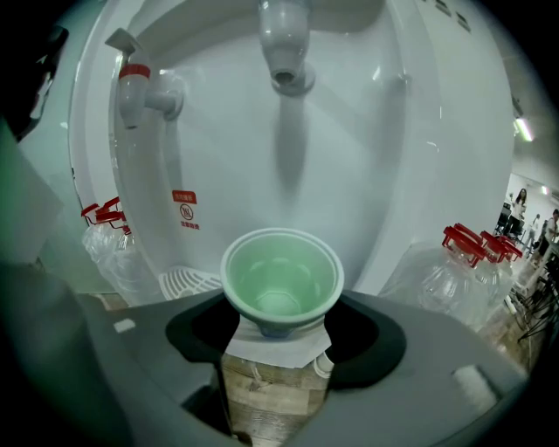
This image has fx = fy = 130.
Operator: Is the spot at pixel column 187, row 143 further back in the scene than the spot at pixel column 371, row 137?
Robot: Yes.
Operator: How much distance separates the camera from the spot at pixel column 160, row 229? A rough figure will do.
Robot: 14 cm.
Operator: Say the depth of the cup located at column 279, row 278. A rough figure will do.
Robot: 10 cm.
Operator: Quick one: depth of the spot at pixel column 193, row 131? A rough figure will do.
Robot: 9 cm.
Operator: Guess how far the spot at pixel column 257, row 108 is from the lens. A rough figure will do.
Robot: 8 cm.
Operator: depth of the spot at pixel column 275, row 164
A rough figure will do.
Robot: 10 cm.
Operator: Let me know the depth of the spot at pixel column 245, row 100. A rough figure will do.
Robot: 7 cm.
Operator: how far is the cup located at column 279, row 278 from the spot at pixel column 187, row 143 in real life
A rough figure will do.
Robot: 14 cm.
